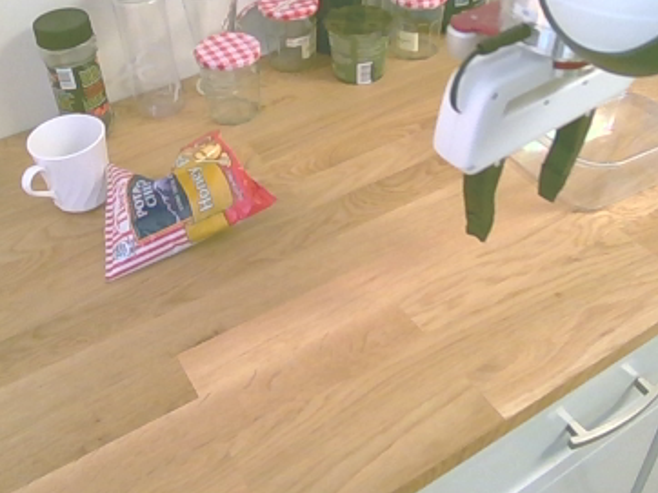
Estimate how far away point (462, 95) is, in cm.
47.2
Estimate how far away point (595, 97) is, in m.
0.549
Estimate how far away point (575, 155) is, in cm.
59.7
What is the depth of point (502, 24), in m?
0.497
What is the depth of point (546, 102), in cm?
51.1
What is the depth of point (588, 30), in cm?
34.4
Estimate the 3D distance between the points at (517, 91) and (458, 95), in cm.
4.6
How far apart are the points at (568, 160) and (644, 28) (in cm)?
28.6
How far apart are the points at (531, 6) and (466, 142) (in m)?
0.097
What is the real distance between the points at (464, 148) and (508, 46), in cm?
7.3
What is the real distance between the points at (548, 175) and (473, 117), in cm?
18.5
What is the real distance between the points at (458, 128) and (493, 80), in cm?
4.0
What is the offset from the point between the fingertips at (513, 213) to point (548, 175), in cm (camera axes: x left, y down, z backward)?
-3.2, -3.2, -0.7
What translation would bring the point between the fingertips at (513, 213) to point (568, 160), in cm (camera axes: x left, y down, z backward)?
-4.0, -4.5, 1.6
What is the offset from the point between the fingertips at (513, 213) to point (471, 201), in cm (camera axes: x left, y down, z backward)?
4.7, -1.4, 4.3
